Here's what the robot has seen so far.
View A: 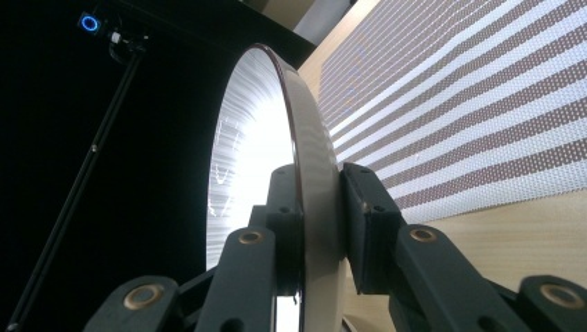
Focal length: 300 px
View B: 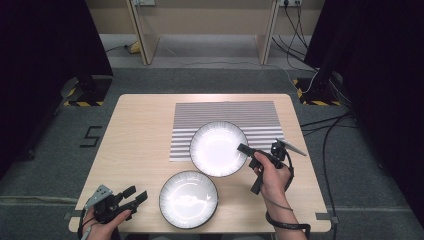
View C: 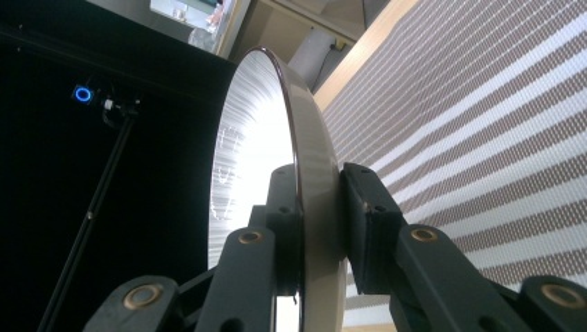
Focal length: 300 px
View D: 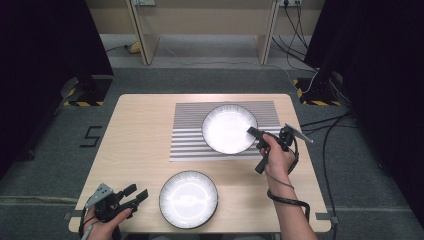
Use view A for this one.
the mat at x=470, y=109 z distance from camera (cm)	21.9
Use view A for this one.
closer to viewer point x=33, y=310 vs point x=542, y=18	point x=542, y=18
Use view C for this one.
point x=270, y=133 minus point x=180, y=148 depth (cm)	-126.6
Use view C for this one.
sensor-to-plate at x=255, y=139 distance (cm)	21.4
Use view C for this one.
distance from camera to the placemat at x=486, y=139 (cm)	20.7
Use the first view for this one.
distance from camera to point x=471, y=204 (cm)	19.6
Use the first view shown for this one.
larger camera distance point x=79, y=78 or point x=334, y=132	point x=79, y=78
